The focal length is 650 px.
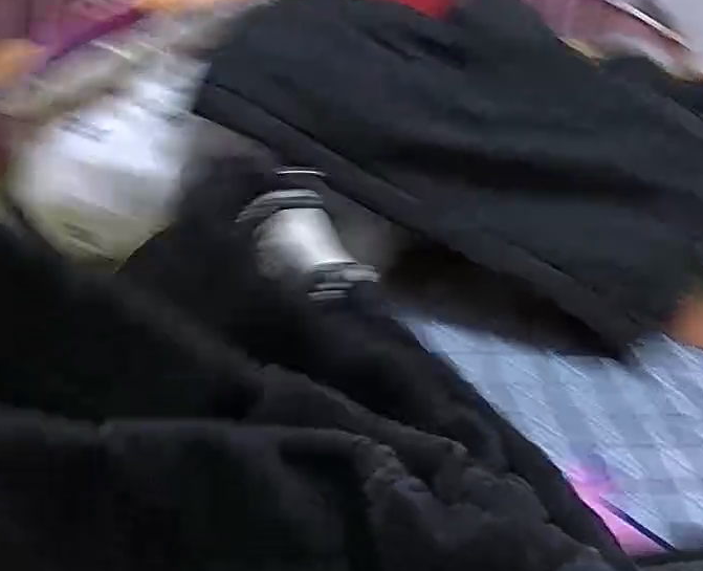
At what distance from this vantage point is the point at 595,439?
39.6 cm

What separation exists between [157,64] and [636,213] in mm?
518

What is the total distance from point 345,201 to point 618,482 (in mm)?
364

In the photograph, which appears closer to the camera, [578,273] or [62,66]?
[578,273]

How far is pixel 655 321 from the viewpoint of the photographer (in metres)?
0.491

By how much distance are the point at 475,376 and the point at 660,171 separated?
25.7cm

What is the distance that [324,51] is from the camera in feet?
1.844

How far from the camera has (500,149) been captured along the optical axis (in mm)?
517

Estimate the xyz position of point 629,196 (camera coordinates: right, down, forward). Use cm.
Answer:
(23.2, -8.7, 51.9)

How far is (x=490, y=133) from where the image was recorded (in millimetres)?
524

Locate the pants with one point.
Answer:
(215,492)

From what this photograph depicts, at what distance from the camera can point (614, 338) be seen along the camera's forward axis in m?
0.487

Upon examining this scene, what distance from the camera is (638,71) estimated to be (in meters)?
0.893

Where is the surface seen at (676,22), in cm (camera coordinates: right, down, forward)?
(113.4, -107.5, 208.6)

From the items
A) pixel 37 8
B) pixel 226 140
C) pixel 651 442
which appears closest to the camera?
pixel 651 442

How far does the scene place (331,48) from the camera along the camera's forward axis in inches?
22.28

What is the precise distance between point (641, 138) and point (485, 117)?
0.143 meters

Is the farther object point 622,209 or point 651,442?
point 622,209
